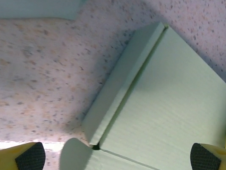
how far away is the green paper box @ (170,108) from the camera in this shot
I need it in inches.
I'd estimate 5.3 in.

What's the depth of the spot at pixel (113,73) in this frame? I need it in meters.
0.148 m, roughly.

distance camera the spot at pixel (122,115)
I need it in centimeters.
Somewhere near 11.9 cm.

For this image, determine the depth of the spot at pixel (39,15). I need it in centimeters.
I'd say 12.0 cm.

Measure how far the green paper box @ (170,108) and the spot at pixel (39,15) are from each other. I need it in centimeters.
It comes to 12.2 cm.

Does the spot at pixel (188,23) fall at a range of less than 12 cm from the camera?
Nope.

